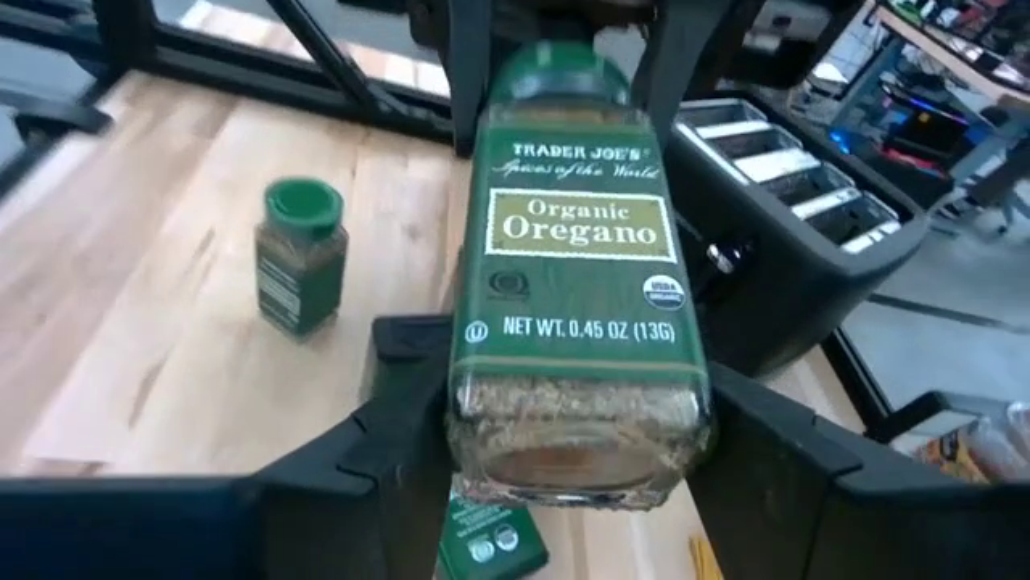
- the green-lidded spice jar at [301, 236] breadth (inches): 2.1
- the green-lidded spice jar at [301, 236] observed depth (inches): 11.7
